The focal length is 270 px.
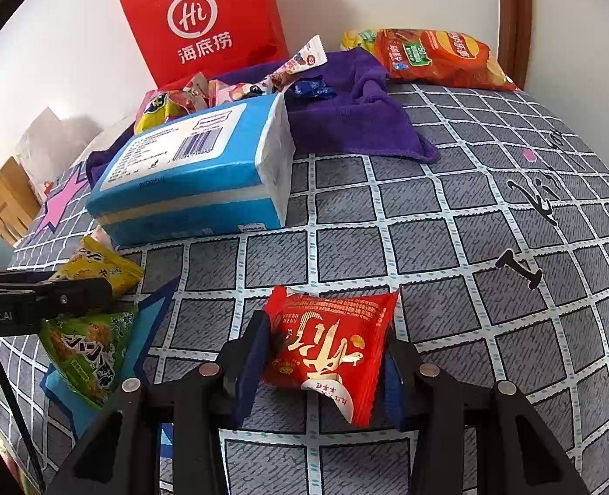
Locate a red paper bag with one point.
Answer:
(201, 18)

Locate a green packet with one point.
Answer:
(87,355)

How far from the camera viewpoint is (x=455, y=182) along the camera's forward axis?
161mm

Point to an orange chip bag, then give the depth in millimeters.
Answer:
(437, 57), 248 millimeters

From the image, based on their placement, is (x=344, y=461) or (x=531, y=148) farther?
(x=531, y=148)

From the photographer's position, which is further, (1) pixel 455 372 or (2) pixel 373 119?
(2) pixel 373 119

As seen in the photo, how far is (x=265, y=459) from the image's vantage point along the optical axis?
0.291 ft

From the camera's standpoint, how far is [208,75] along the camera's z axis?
355 millimetres

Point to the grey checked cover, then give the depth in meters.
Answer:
(446,236), 0.142 meters

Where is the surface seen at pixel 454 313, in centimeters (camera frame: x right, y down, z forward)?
(7.3, 3.2, 11.4)

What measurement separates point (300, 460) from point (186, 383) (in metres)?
0.06

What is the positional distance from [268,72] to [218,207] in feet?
0.93

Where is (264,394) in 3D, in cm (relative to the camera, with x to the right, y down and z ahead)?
(-1.9, 6.5, 10.7)

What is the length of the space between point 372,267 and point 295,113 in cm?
13.4

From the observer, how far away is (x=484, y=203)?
14.7 cm

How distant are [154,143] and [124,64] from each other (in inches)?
19.33

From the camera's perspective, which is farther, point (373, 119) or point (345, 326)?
point (373, 119)

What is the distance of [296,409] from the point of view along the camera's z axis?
0.329 ft

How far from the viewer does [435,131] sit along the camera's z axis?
0.20m

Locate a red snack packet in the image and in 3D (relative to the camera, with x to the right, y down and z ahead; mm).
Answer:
(332, 355), at (10, 39, 92)

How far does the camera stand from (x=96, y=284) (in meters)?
0.13

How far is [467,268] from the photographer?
0.13 m
